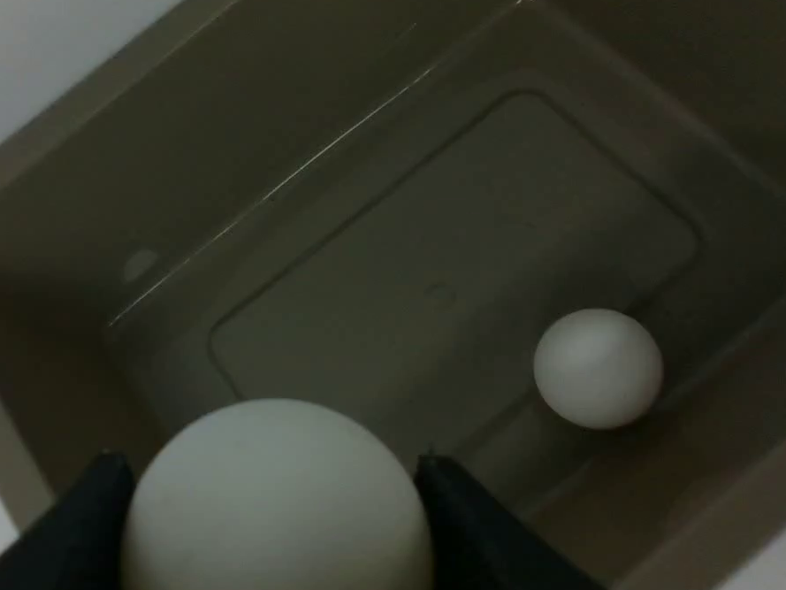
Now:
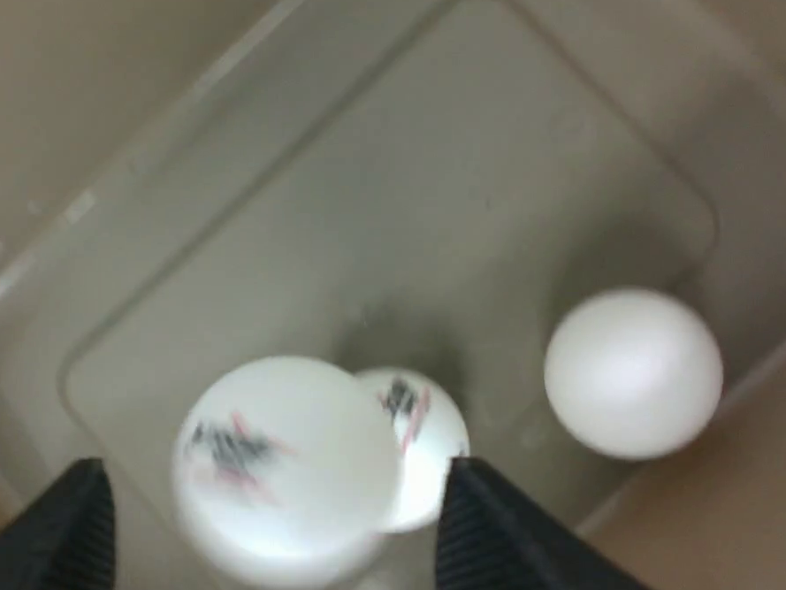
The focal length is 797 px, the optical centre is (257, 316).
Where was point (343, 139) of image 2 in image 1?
[422, 184]
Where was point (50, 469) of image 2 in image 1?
[196, 401]
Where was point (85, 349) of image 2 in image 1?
[229, 319]
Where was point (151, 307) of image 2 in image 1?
[279, 292]
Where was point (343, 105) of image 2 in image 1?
[423, 163]
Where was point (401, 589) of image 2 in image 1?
hidden
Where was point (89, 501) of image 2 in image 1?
on the gripper
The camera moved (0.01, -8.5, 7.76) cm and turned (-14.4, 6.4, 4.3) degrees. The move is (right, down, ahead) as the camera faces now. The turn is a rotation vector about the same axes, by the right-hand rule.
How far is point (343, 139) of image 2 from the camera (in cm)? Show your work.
Same point in image 1: (422, 184)
Lens distortion: small
Without the rotation = (422, 184) rotated by (14.4, -6.4, -4.3) degrees = (321, -41)
Shift in y = -41 - 139 = -180 px
Pixels from centre = -41 - 316 = -357 px
Depth = (focal length * move down - pixels from centre * move ahead) / shift = (797 * (-8.5) - (-357) * 7.76) / (-180) = (-6774.5 - (-2770.32)) / (-180) = -4004.18 / (-180) = 22.2 cm
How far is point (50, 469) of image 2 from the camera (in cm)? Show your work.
Same point in image 1: (196, 401)
Lens distortion: small
Without the rotation = (196, 401) rotated by (14.4, -6.4, -4.3) degrees = (104, 207)
Shift in y = 207 - 469 = -262 px
Pixels from centre = 207 - 316 = -109 px
Depth = (focal length * move down - pixels from centre * move ahead) / shift = (797 * (-8.5) - (-109) * 7.76) / (-262) = (-6774.5 - (-845.84)) / (-262) = -5928.66 / (-262) = 22.6 cm
